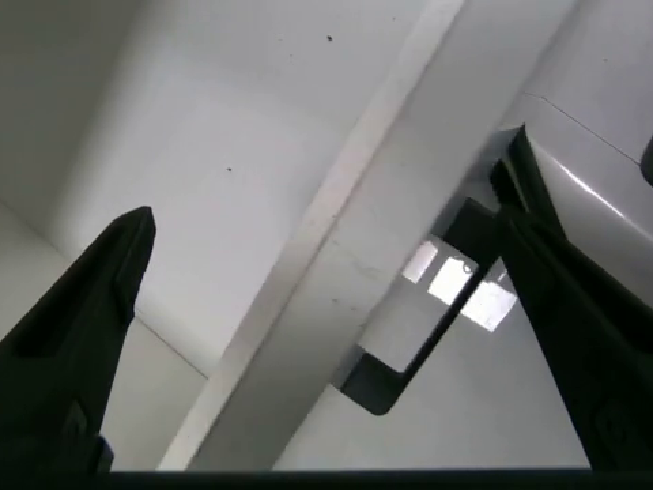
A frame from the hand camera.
From the viewpoint of this photo, point <614, 153> is 36 cm away.
Point <614, 153> and point <567, 176> are 4 cm apart.
Along the camera's viewing axis, point <638, 263> is 36 cm out.
From the viewpoint of this photo, point <646, 290> is 36 cm away.
Looking through the camera, point <588, 203> is about 37 cm away.
By my estimate, point <610, 177> is 36 cm from the camera.
